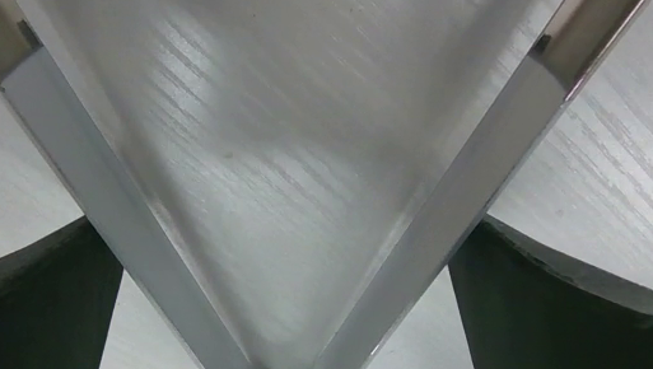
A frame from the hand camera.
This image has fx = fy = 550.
[request] In the actual world, the spot at (13, 190) is how far from the spot at (157, 242) (millimeters)?
[reply] 42
[request] What's the camera depth reading for the spot at (386, 180) (millimeters)?
[reply] 148
[request] Which of the spot at (567, 59) and the spot at (157, 242) is the camera farther from?
[reply] spot at (157, 242)
[request] What distance separates the spot at (592, 155) from the camera (millimeters)?
[reply] 147
[request] Which of the spot at (177, 31) and the spot at (13, 190) is at the greater distance from the camera?
[reply] spot at (13, 190)
[request] Distance of the spot at (607, 36) from the lens (millimeters)?
[reply] 112
